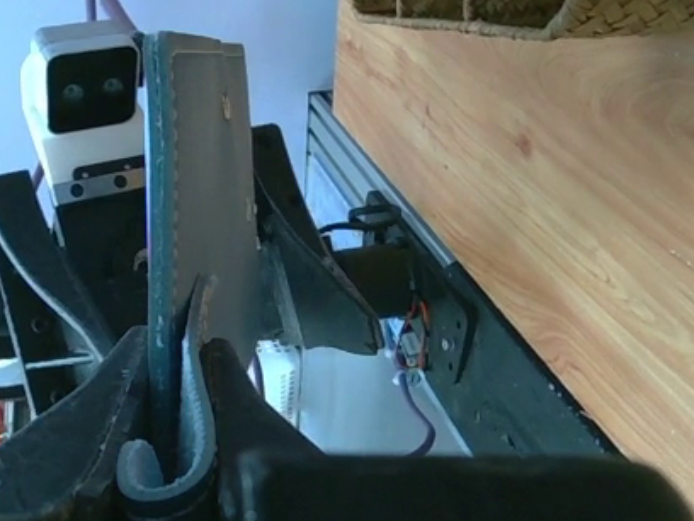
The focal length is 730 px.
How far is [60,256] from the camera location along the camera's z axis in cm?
26.4

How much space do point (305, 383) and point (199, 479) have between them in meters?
1.006

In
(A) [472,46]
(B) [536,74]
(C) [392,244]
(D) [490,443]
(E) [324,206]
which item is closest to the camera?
(B) [536,74]

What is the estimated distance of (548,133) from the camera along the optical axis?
0.439 m

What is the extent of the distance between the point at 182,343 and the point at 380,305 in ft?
1.615

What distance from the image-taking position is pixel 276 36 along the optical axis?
787 mm

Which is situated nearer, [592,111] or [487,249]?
[592,111]

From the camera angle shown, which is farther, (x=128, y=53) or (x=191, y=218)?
(x=128, y=53)

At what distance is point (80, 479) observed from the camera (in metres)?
0.072

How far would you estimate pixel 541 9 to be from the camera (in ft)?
1.275

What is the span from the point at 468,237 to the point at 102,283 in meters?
0.308

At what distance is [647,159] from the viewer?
14.60 inches

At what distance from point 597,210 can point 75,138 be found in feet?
0.879

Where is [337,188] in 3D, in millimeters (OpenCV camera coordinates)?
(-14, -78, 802)

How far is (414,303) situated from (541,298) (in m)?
0.163

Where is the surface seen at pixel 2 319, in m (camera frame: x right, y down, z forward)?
(-0.169, 0.029, 0.335)

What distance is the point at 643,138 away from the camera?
1.215 feet

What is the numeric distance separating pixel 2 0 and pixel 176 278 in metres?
0.679

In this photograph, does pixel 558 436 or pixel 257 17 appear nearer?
pixel 558 436

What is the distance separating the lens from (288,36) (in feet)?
2.598

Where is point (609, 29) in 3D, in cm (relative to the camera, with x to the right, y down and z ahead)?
(10.4, -9.4, 32.0)

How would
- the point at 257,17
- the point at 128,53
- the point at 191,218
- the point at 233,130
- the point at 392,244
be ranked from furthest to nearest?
1. the point at 257,17
2. the point at 392,244
3. the point at 128,53
4. the point at 233,130
5. the point at 191,218

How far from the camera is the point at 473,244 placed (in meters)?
0.539
